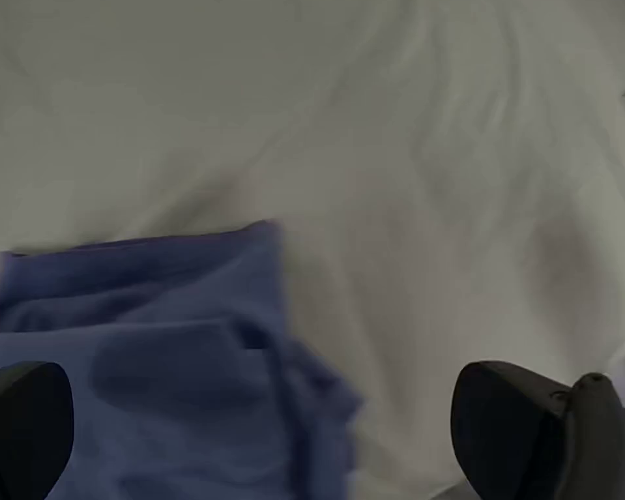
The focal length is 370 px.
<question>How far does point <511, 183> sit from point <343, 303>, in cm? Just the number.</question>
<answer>19.8</answer>
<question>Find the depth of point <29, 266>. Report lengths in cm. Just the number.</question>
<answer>16.8</answer>
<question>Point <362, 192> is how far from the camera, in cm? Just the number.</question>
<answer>24.7</answer>
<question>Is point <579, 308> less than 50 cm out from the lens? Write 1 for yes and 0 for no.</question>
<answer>1</answer>
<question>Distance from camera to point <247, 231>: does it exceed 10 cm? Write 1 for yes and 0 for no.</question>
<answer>1</answer>
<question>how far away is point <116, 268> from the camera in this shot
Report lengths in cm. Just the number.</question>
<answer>18.5</answer>
